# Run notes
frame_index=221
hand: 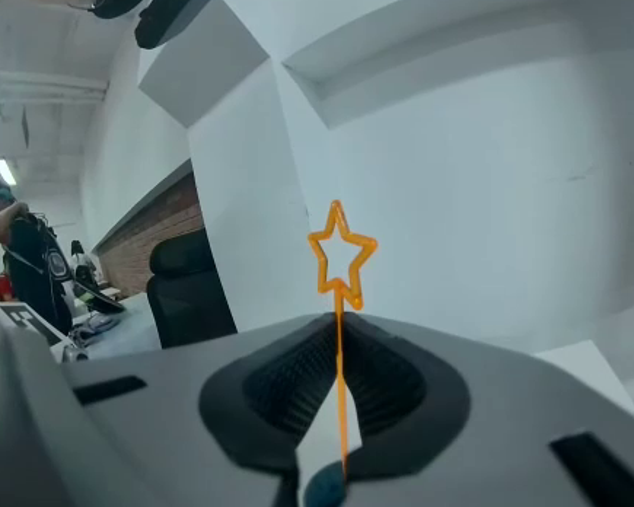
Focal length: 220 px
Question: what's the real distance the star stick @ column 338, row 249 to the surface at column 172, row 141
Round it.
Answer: Around 80 centimetres.

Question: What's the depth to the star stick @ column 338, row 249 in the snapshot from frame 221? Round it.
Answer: Around 52 centimetres.

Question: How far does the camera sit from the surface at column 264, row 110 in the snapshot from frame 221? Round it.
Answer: Around 41 centimetres.

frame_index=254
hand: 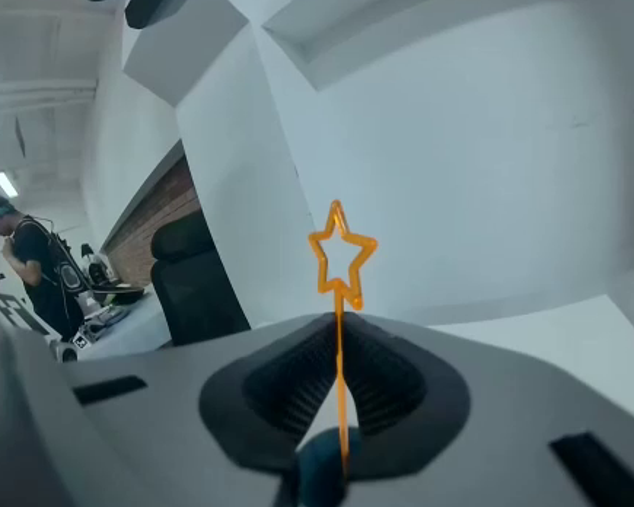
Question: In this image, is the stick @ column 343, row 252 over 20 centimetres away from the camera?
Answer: Yes.

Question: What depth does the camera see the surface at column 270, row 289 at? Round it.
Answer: Around 59 centimetres.

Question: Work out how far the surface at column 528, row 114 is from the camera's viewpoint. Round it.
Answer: Around 26 centimetres.

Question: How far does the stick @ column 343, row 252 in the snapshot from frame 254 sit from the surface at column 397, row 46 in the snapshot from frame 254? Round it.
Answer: Around 48 centimetres.

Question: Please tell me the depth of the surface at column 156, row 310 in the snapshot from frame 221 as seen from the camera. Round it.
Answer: Around 87 centimetres.

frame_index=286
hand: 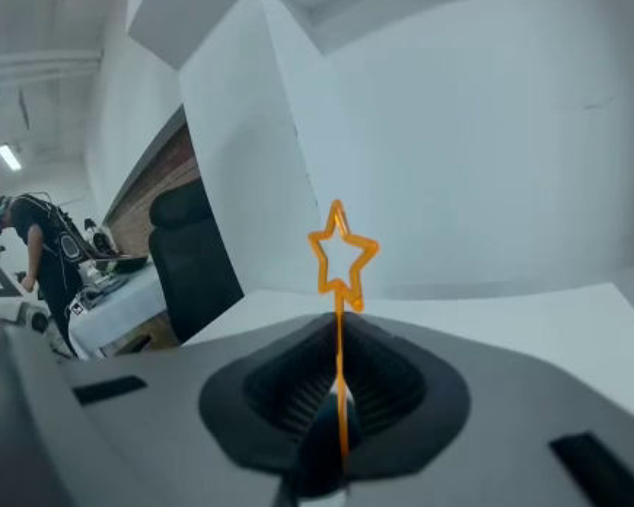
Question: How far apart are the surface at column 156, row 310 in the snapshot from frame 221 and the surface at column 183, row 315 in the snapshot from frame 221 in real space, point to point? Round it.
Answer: Around 16 centimetres.

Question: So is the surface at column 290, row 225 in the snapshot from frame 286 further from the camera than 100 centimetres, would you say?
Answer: No.

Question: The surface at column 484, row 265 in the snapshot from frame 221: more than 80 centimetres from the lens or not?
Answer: No.

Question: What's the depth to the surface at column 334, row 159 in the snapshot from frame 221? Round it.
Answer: Around 54 centimetres.

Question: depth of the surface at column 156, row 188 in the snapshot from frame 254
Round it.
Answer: Around 118 centimetres.

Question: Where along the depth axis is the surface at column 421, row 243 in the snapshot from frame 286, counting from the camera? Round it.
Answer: Around 50 centimetres.

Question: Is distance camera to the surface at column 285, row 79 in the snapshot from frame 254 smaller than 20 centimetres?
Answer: No.

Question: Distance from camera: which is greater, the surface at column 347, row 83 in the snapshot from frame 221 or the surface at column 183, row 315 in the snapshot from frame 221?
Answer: The surface at column 183, row 315 in the snapshot from frame 221.

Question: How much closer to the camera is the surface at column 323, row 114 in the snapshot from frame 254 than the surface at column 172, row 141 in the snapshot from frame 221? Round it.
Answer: 25 centimetres.

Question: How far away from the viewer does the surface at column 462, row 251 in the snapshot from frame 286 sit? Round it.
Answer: Around 45 centimetres.

